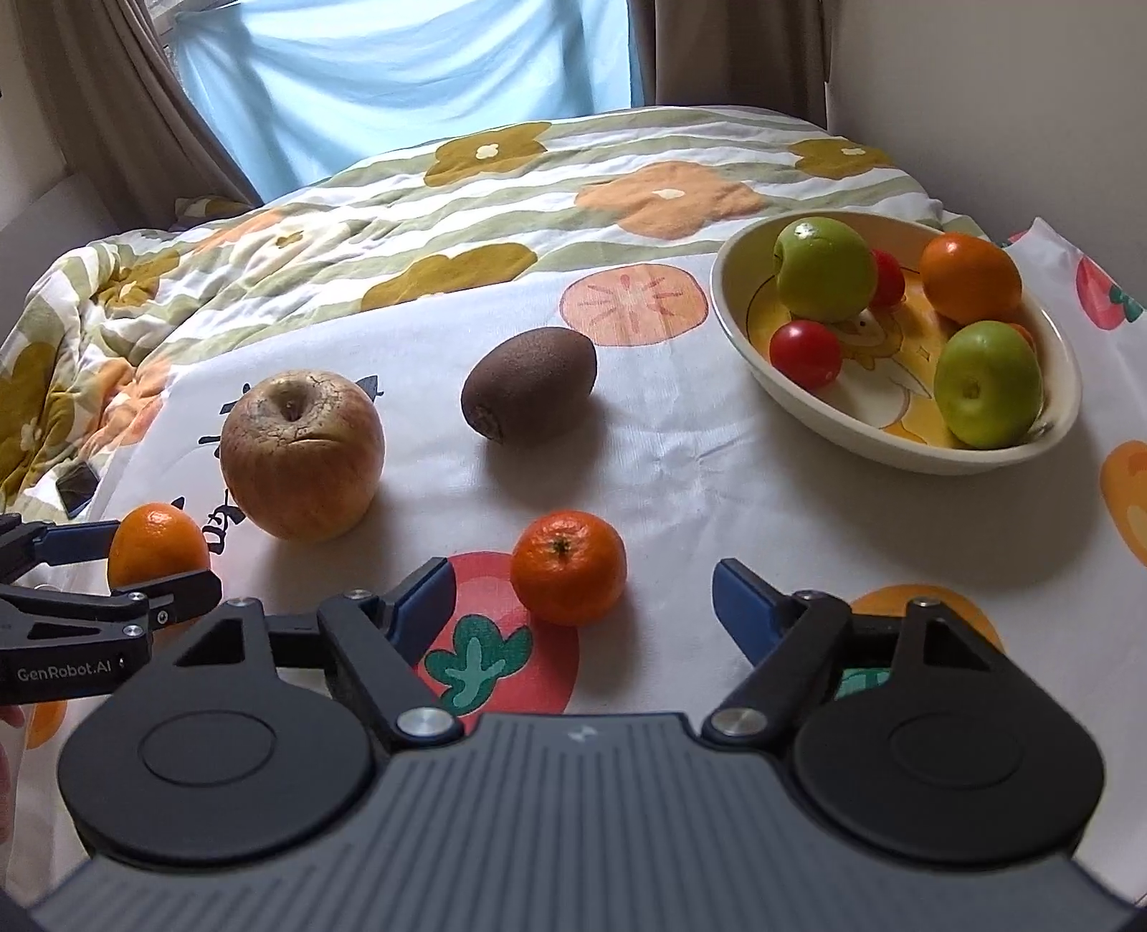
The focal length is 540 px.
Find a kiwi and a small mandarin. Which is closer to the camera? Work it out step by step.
Kiwi: pixel (529, 393), depth: about 22.0 cm
Small mandarin: pixel (568, 567), depth: about 16.5 cm
Comparison: 16.5 < 22.0
Answer: small mandarin
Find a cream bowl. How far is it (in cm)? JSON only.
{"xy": [743, 345], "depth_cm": 21.0}
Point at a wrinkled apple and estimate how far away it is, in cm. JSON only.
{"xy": [302, 452], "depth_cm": 17.7}
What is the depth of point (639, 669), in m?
0.166
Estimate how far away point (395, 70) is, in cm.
118.7
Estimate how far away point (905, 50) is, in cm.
76.2
